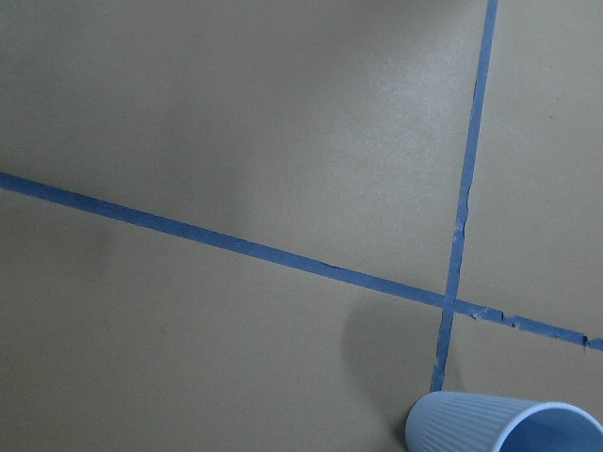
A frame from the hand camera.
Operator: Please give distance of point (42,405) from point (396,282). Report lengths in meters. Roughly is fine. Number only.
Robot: 0.24
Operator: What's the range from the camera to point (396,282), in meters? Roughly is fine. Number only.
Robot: 0.33
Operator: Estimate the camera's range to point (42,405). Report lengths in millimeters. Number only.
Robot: 259
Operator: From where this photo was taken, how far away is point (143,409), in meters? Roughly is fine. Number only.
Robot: 0.27
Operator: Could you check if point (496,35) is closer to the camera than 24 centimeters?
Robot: no
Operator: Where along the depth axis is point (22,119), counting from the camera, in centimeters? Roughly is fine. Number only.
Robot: 28
